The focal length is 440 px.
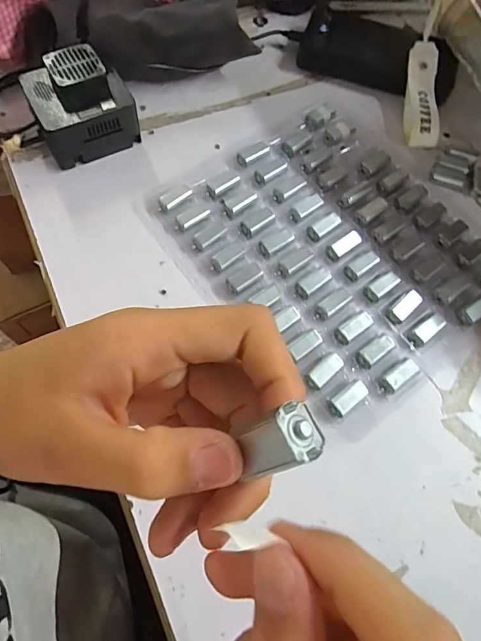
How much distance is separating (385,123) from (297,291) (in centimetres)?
20.4

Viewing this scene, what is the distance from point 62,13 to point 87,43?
1.27 inches

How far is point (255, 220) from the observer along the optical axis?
0.367m

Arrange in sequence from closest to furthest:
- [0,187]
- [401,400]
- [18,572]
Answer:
1. [18,572]
2. [401,400]
3. [0,187]

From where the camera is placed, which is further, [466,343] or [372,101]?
[372,101]

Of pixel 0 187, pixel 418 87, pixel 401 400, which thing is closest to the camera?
pixel 401 400

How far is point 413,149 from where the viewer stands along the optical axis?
16.43 inches

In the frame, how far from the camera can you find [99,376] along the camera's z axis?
128 mm

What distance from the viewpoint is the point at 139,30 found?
37.8 cm

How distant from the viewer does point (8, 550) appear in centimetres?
24.6

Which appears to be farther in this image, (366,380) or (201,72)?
(201,72)

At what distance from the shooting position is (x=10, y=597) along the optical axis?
231 millimetres

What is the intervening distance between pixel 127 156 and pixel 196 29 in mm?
127

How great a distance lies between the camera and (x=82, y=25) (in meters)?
0.368

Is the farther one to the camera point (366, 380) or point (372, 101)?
point (372, 101)

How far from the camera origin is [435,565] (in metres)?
0.286

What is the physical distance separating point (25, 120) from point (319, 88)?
0.283 m

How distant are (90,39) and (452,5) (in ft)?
1.054

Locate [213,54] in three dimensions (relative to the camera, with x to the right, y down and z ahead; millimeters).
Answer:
(-26, -250, 411)

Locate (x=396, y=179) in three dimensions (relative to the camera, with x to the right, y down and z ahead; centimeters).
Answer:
(13.9, -12.6, 39.6)

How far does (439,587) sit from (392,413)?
109 millimetres

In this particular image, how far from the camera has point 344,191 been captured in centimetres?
38.6

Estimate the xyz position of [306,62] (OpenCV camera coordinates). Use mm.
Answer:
(69, -268, 457)
